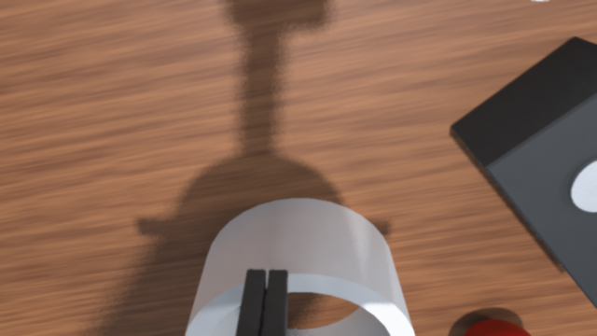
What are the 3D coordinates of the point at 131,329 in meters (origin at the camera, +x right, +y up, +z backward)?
(-0.090, -0.088, -0.229)

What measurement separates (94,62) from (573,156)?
17.1 centimetres

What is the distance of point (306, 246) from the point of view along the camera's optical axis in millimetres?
159

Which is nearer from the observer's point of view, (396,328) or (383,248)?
(396,328)

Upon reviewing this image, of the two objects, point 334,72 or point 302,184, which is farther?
point 302,184

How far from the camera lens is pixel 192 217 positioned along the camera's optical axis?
19.3 centimetres

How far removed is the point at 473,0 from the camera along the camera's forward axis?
148mm

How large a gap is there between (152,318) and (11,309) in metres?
0.073

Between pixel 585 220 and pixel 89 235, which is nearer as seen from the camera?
pixel 585 220

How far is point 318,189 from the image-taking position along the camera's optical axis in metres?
0.186

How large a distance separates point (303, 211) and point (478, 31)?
0.097m

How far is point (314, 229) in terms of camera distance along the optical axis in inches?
6.64

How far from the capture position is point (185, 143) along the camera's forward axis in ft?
0.574

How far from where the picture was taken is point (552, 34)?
0.154 meters

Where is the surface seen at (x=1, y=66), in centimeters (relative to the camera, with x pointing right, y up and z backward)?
(-11.2, 3.8, -15.9)

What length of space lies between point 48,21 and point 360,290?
14.8 cm

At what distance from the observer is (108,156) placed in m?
0.178
